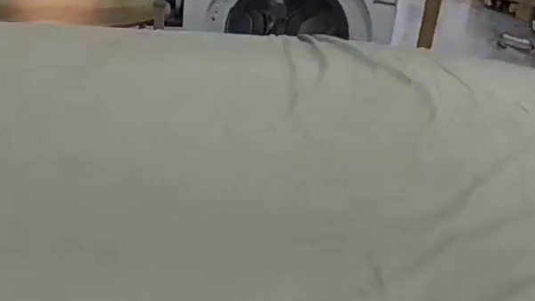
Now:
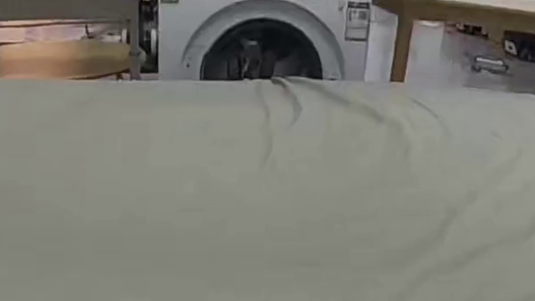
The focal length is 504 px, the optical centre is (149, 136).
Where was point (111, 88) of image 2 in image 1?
[134, 38]
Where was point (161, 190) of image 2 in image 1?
[181, 138]
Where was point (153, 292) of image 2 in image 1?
[170, 239]
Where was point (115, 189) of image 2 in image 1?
[135, 135]
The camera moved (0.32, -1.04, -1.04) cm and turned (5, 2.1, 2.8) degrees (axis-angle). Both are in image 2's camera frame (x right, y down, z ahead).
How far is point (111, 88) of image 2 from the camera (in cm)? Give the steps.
Same point in image 1: (134, 38)
Lens distortion: small
Corrected for the turn = (134, 38) rotated by (-5, -2.1, -2.8) degrees = (112, 84)
Disparity in y = 84 - 88 = -4 px, too small to triangulate
Estimated depth ≈ 94.5 cm
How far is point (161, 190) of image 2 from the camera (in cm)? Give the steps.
Same point in image 1: (181, 138)
Lens distortion: small
Corrected for the turn = (181, 138) rotated by (-5, -2.1, -2.8) degrees = (164, 181)
Disparity in y = 181 - 190 = -9 px, too small to triangulate
Estimated depth ≈ 53.6 cm
